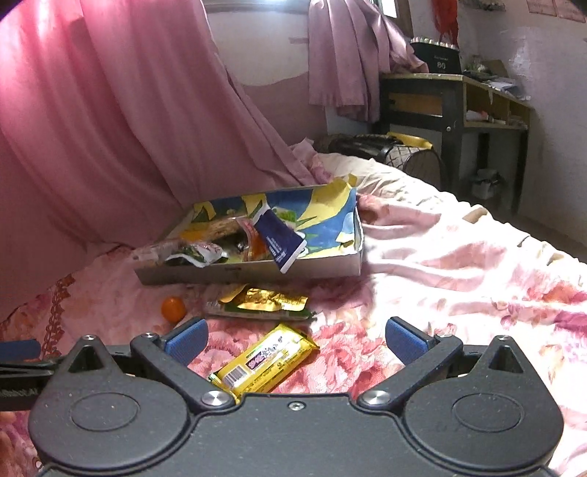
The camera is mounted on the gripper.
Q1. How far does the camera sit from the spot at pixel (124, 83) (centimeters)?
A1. Roughly 41.4 cm from the viewpoint.

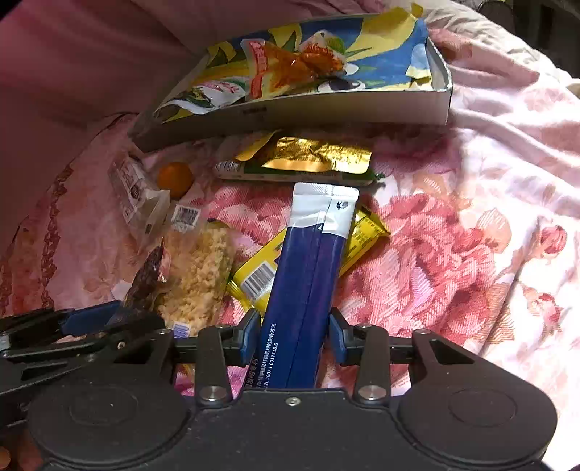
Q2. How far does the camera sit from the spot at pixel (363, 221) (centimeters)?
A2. Roughly 17.9 cm from the viewpoint.

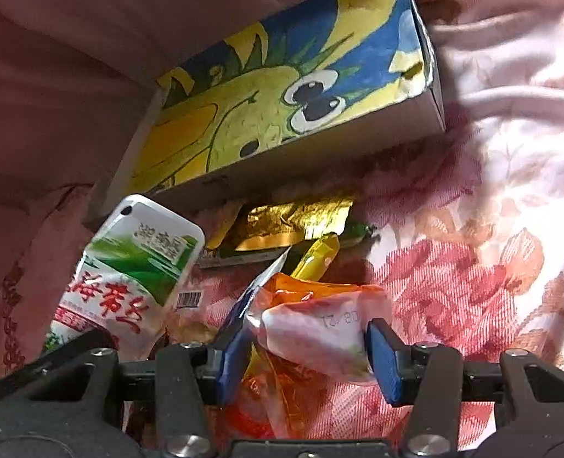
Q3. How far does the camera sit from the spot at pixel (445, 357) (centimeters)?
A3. Roughly 8.8 cm from the viewpoint.

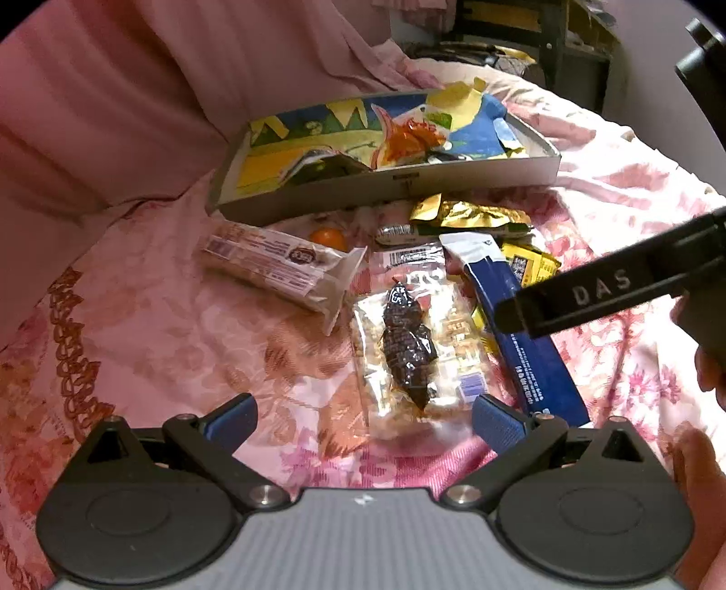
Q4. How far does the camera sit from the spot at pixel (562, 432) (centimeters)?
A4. Roughly 8.0 cm from the viewpoint.

